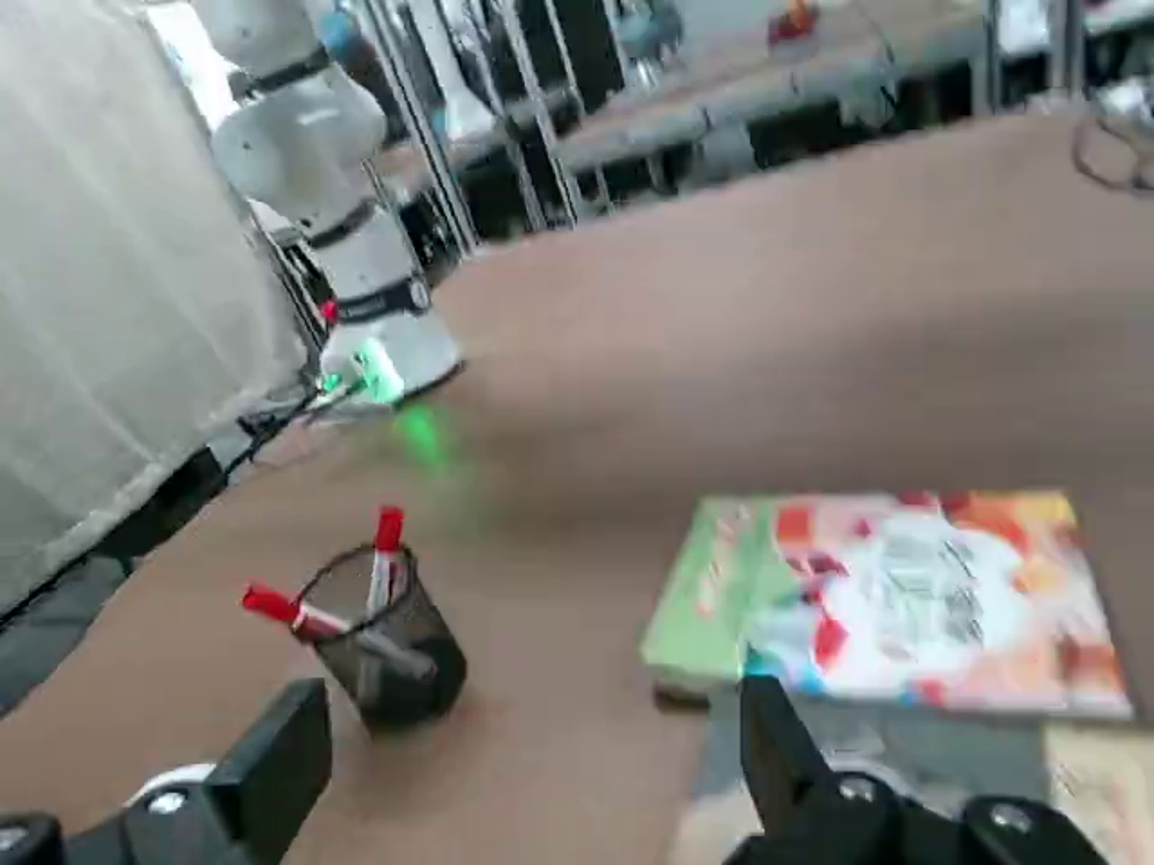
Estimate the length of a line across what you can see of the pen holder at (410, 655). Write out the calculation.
True size ≈ 12.3 cm
Opposite edges: (341, 556), (421, 719)
Apparent size = √((421 - 341)² + (719 - 556)²) = 182 px
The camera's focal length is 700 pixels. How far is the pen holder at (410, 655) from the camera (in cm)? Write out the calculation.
Distance from the camera = focal length × true size / apparent size = 700 × 12.3 / 182 = 47.3 cm
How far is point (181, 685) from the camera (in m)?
0.578
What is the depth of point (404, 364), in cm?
93.9
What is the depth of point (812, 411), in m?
0.602
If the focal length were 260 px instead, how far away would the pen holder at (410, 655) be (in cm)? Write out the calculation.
Distance from the camera = focal length × true size / apparent size = 260 × 12.3 / 182 = 17.6 cm
